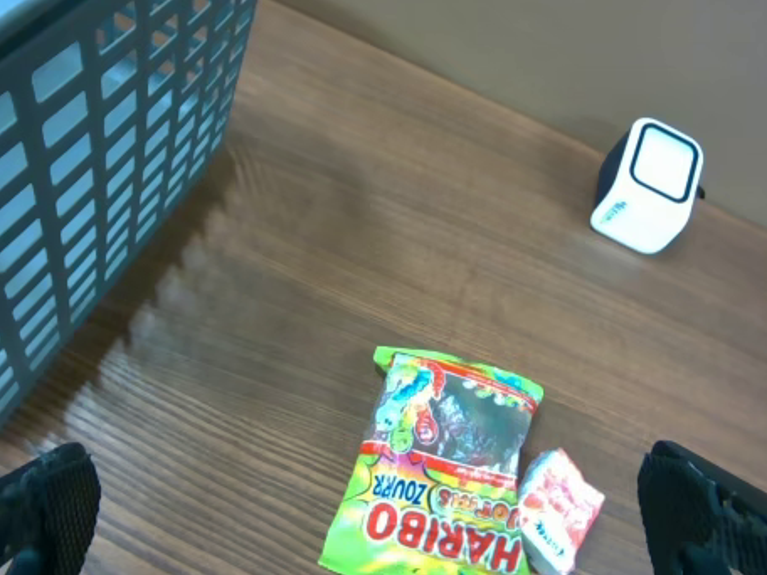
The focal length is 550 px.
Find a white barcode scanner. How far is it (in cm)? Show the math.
Pixel: (651, 167)
Edge pixels: (620, 240), (676, 129)
Apparent size = √((676 − 620)² + (240 − 129)²) = 124 px
Physical size ≈ 13.9 cm
Distance = focal length × physical size / apparent size = 550 × 13.9 / 124 = 61.7 cm
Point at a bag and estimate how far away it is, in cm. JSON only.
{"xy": [428, 515], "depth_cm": 35.1}
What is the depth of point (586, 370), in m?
0.497
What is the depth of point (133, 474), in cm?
34.6
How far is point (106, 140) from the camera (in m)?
0.257
